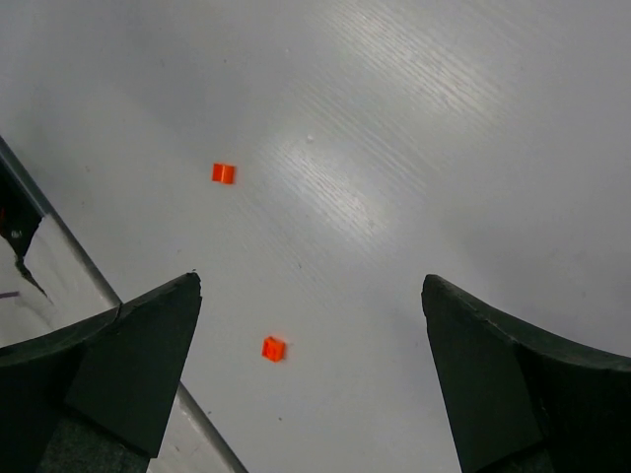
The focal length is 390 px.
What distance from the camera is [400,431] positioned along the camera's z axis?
0.285m

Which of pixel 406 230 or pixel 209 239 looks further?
pixel 209 239

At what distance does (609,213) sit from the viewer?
8.33 inches

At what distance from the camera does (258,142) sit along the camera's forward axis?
1.044 ft

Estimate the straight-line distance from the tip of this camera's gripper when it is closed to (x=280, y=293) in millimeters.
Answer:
179

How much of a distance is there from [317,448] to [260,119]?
0.277 m

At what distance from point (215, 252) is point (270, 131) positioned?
12.2 cm

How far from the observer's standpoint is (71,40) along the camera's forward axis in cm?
42.4

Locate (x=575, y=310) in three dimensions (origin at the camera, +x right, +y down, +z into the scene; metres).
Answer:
(0.147, 0.045, 0.224)

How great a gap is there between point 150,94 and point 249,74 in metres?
0.122

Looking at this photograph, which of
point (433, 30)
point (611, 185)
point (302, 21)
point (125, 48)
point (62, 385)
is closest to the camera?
point (62, 385)

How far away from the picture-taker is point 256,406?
1.147 feet

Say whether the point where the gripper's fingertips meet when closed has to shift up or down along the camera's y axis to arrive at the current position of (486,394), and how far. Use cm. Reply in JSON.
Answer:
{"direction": "down", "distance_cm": 1.9}

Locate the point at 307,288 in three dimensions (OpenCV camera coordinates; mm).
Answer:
(-13, 43, 310)

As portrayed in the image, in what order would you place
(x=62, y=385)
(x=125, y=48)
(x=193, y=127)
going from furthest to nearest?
(x=125, y=48), (x=193, y=127), (x=62, y=385)

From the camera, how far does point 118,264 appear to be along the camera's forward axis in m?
0.425

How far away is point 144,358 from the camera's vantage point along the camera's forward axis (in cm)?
10.4

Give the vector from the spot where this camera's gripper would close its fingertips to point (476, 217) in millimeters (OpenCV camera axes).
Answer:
(103, -29, 96)

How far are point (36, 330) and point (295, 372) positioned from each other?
43.7cm

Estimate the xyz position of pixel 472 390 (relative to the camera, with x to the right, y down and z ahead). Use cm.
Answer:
(3.8, 4.0, 9.8)

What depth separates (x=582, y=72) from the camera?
0.692 feet

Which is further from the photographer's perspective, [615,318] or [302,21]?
[302,21]

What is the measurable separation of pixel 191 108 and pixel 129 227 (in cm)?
14.9

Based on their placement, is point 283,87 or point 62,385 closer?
point 62,385

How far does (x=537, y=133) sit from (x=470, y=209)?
0.189 feet

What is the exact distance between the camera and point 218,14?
12.77 inches

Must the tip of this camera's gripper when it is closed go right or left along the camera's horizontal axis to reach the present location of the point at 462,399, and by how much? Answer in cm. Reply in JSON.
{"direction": "right", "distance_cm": 4.4}
